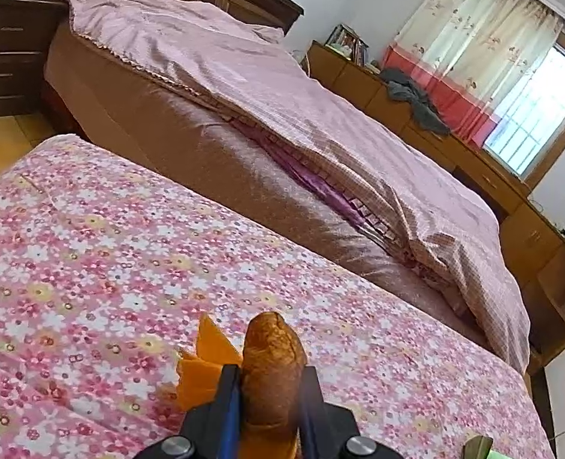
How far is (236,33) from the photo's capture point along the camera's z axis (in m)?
1.838

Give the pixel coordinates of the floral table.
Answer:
(9, 275)

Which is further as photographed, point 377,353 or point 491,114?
point 491,114

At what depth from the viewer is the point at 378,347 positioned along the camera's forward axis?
0.257 meters

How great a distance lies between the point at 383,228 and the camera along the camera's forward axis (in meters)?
0.749

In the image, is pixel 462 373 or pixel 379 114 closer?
pixel 462 373

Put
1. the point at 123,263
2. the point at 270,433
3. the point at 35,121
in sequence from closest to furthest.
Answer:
1. the point at 270,433
2. the point at 123,263
3. the point at 35,121

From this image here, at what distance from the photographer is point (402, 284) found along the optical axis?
0.699 m

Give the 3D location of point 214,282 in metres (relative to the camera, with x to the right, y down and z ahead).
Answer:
(-0.041, 0.032, 0.222)

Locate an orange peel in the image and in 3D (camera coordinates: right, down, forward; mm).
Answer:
(273, 386), at (-2, 44, 97)

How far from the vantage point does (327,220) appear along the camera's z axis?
0.757 metres

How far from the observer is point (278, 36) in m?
2.445

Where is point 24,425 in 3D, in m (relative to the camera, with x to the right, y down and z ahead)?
(-0.096, 0.068, 0.097)

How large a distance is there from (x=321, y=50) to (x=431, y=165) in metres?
1.833

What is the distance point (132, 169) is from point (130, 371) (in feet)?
0.589

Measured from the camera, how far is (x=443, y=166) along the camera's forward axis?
2825 millimetres

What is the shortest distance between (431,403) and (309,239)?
53.5 cm

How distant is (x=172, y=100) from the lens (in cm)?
89.1

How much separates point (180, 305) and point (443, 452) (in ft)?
0.648
